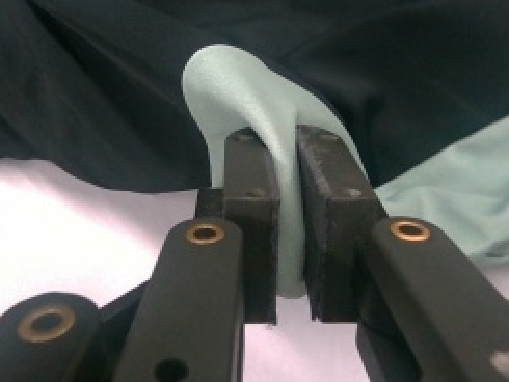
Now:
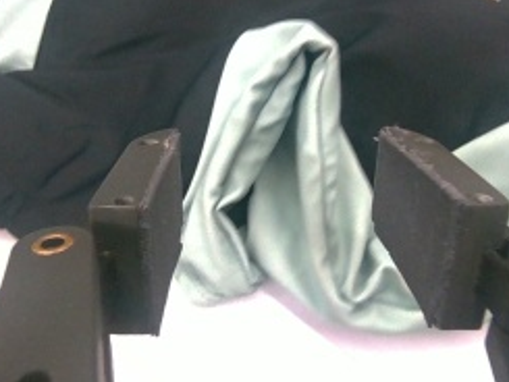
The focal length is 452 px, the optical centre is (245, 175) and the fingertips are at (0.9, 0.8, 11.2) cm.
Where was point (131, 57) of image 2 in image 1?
[192, 1]
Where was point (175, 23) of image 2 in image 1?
out of view
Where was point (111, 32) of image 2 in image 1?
out of view
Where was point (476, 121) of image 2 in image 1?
out of view
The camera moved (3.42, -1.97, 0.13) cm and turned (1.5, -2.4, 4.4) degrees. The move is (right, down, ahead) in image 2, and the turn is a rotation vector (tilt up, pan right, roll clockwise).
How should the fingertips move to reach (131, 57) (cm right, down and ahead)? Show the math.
Same point in image 1: (192, 1)
Lens distortion: small
With the camera's turn undone = (192, 1) rotated by (-1.5, 2.4, -4.4) degrees = (199, 19)
Disparity in x = 199 - 131 = 68 px
Pixels from centre = 199 - 245 = -46 px
Depth = (focal length * move right - pixels from centre * move ahead) / disparity = (452 * 3.42 - (-46) * 0.13) / 68 = (1545.84 - (-5.98)) / 68 = 1551.82 / 68 = 22.8 cm
Right of the camera = (x - centre x) * depth / focal length = (131 - 245) * 22.8 / 452 = -5.8 cm
Down from the camera = (y - centre y) * depth / focal length = (57 - 175) * 22.8 / 452 = -6.0 cm
Offset = (right, down, depth) - fingertips = (-5.8, -6.0, 22.8) - (0.9, 0.8, 11.2) = (-6.7, -6.8, 11.6) cm
Would the fingertips close on that exact spot? no
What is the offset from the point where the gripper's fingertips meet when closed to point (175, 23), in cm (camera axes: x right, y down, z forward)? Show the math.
Same point in image 1: out of view, so can't triangulate
Depth ≈ 22.5 cm
Right of the camera = (x - centre x) * depth / focal length = (175 - 245) * 22.5 / 452 = -3.5 cm
Down from the camera = (y - centre y) * depth / focal length = (23 - 175) * 22.5 / 452 = -7.6 cm
Offset = (right, down, depth) - fingertips = (-3.5, -7.6, 22.5) - (0.9, 0.8, 11.2) = (-4.4, -8.4, 11.3) cm
Would the fingertips close on that exact spot? no
